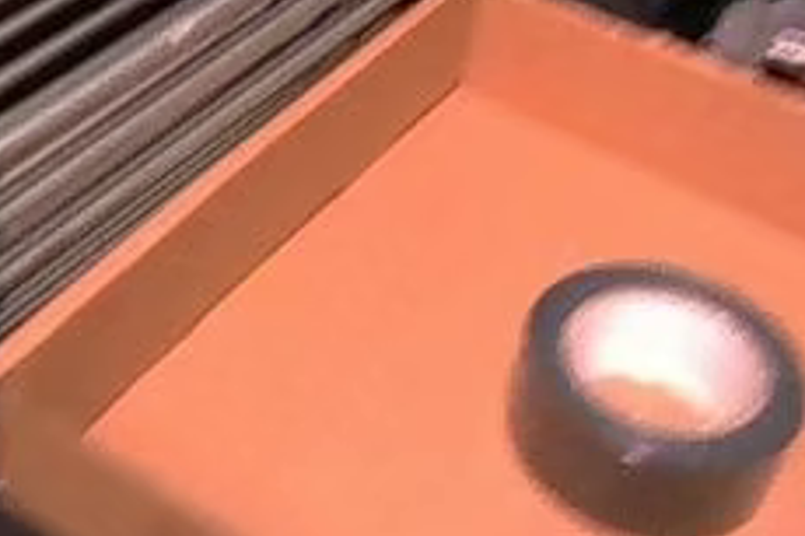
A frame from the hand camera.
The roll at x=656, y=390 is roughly six centimetres across.
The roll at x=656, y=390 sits thirty-one centimetres from the camera.
